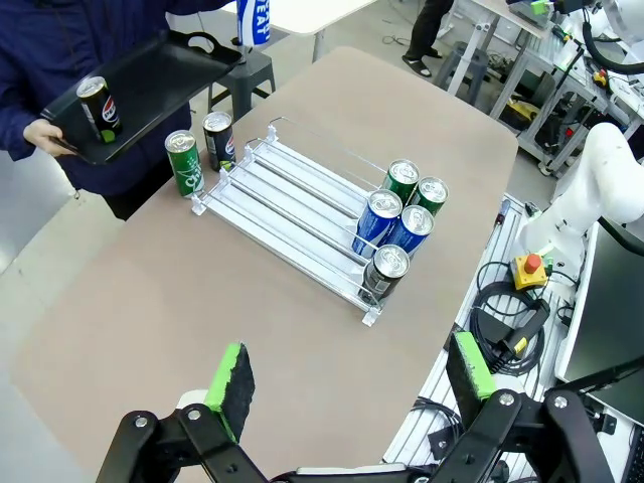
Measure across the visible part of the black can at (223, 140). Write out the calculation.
True size ≈ 4.9 cm
Edges: (206, 142), (233, 140)
Apparent size = √((233 − 206)² + (142 − 140)²) = 27 px
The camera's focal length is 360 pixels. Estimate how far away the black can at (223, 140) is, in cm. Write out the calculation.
Depth = focal length × true size ÷ apparent size = 360 × 4.9 ÷ 27 = 65.3 cm
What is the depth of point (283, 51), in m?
2.376
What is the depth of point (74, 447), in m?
0.421
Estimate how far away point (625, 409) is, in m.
0.599
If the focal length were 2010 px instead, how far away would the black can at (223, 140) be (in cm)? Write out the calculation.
Depth = focal length × true size ÷ apparent size = 2010 × 4.9 ÷ 27 = 364.8 cm
